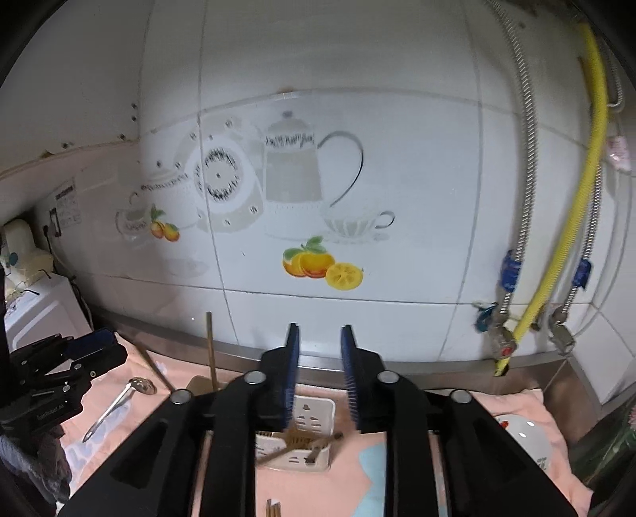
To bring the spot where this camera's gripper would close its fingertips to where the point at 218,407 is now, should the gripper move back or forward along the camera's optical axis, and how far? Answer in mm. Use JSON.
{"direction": "back", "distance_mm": 68}

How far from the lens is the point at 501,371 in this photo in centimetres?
29.7

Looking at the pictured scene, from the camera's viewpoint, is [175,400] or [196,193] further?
[196,193]

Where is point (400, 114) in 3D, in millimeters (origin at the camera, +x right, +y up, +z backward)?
(85, 161, -204)

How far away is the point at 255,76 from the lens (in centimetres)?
20.7

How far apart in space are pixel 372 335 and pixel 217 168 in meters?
0.303

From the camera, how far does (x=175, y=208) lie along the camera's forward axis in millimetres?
299

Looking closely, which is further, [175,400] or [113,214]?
[113,214]

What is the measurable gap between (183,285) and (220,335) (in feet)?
0.354

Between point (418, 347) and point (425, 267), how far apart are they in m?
0.132

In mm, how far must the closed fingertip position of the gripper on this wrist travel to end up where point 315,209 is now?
174

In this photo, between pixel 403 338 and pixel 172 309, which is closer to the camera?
pixel 403 338

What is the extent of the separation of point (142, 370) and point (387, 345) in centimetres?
53.2

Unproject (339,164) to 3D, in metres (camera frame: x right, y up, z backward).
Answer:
(0.024, 0.112, -0.241)

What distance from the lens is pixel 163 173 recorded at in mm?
278

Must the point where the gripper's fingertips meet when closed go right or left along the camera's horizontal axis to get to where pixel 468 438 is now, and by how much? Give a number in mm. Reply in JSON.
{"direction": "right", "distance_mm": 38}

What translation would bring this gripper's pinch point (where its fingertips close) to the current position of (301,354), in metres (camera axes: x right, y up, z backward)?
(-0.026, -0.096, -0.244)

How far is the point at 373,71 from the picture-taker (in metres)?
0.187

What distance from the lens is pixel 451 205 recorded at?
0.235 metres

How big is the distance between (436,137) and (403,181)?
0.064 m

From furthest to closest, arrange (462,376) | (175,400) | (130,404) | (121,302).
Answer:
1. (121,302)
2. (130,404)
3. (462,376)
4. (175,400)

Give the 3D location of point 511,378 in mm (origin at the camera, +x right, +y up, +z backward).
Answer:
(342, -189, -297)

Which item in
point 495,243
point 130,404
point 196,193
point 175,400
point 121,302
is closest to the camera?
point 175,400

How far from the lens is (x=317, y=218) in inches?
10.74

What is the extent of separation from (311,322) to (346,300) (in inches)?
2.51

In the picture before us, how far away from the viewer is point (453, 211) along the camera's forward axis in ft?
0.781

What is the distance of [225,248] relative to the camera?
12.33 inches
